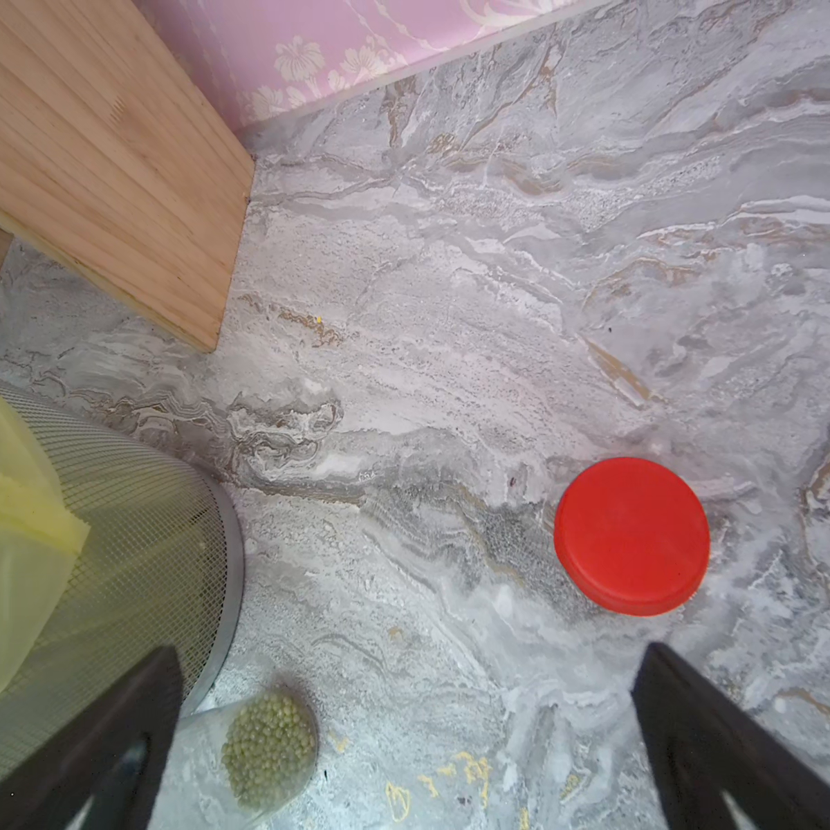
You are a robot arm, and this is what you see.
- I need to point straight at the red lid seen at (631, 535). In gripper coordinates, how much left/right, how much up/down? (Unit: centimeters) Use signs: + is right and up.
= (10.7, -6.0)
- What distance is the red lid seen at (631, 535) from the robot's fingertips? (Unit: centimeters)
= 16.5
